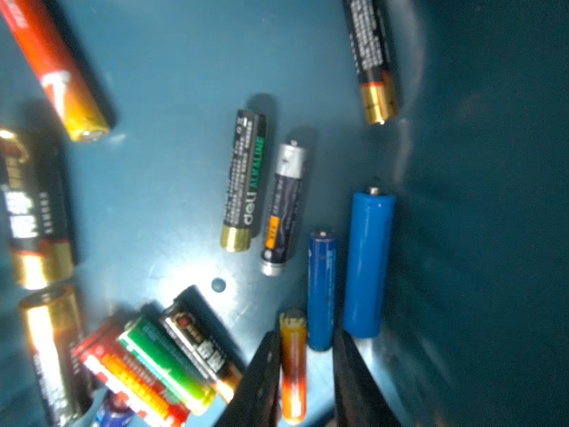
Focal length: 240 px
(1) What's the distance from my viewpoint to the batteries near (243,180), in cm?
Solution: 7.7
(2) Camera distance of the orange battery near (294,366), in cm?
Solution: 8.9
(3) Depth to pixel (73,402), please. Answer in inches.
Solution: 3.7
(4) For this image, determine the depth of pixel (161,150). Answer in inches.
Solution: 3.3
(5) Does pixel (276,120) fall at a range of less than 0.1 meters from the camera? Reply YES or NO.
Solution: YES.
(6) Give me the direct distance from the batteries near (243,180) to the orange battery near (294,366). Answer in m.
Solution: 0.066
